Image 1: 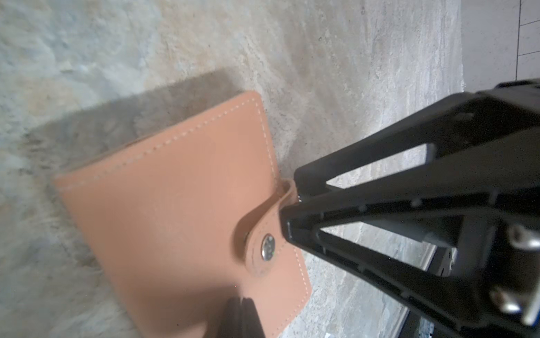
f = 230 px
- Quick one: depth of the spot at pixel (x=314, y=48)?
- Roughly 138 mm.
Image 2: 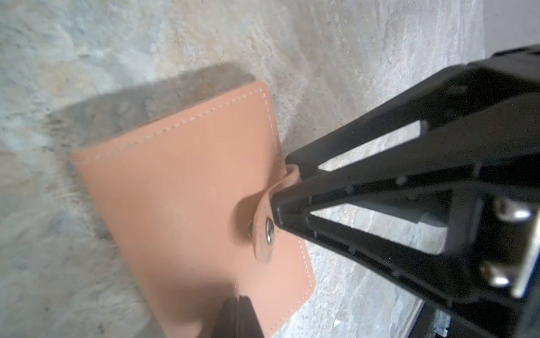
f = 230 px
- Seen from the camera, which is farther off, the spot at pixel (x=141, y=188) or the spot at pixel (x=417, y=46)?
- The spot at pixel (x=417, y=46).
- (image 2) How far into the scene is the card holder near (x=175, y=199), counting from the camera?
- Roughly 81 mm.
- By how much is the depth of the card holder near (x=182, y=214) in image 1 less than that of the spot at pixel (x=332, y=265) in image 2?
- 80 mm.
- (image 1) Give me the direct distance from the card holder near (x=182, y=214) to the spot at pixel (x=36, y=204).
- Roughly 42 mm.
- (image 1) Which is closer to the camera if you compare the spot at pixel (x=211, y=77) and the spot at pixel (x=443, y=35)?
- The spot at pixel (x=211, y=77).
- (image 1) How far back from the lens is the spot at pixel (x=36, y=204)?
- Roughly 55 mm.
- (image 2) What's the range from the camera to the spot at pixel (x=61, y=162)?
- Roughly 61 mm.
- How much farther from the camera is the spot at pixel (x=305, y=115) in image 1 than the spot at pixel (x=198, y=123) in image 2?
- 52 mm.
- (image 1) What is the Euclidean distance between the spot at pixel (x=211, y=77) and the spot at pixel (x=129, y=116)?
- Roughly 35 mm.
